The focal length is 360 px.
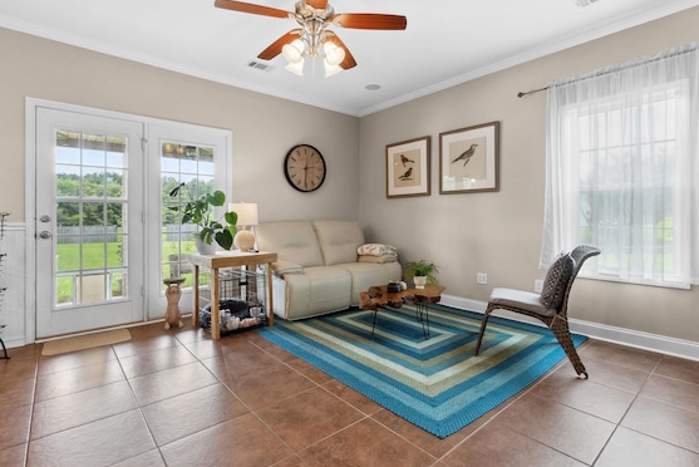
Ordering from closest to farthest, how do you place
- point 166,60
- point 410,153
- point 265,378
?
point 265,378 < point 166,60 < point 410,153

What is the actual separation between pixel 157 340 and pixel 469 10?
3.78 m

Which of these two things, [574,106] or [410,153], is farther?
[410,153]

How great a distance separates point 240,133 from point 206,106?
0.46m

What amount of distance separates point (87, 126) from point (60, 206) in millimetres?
761

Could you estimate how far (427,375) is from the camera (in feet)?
7.97

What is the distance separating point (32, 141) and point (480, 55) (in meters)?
4.15

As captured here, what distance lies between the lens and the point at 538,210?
3475mm

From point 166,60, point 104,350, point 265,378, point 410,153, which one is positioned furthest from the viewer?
point 410,153

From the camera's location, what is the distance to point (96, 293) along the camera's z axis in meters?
3.44

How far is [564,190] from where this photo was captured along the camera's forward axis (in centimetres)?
320

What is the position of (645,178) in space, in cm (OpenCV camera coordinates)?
(232, -43, 275)

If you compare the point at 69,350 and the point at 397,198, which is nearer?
the point at 69,350

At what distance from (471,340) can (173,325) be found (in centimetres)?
279

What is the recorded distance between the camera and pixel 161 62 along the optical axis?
3.65 metres

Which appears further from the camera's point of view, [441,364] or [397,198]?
[397,198]

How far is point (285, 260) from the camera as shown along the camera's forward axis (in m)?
4.11

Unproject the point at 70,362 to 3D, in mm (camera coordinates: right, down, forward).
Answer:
(-2067, 950, 2761)

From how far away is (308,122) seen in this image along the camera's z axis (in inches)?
192

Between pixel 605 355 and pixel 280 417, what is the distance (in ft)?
8.05

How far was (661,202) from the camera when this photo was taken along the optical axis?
2.69 m

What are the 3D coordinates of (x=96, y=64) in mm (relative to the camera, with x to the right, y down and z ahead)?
(-2346, -1568, 3332)

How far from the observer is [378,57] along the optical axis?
3.57 metres
